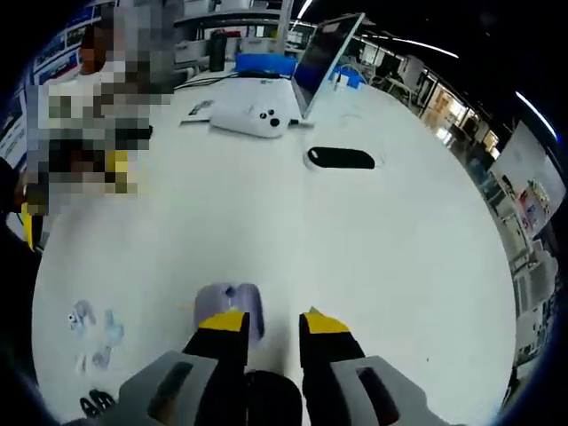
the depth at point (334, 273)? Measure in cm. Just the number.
17.4
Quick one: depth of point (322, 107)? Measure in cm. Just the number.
40.7
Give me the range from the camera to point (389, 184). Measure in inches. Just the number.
10.5
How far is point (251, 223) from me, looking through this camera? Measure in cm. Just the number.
19.4
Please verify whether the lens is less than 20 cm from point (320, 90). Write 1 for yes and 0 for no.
0
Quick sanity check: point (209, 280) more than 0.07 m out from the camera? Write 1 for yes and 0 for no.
1
